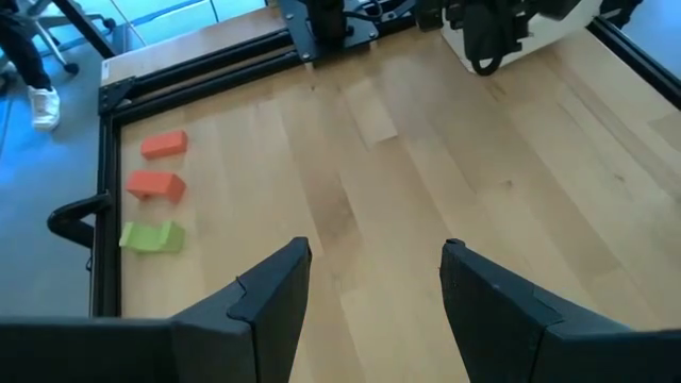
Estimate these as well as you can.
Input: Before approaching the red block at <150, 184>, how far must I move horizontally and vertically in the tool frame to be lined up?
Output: 26.2 centimeters to the left / 8.3 centimeters down
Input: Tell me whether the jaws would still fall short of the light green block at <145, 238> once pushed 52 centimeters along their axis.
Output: no
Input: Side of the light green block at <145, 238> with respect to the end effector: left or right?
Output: left
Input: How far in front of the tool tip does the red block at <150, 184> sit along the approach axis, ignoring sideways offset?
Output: 32.4 centimeters
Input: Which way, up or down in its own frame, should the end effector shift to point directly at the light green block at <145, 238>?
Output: down
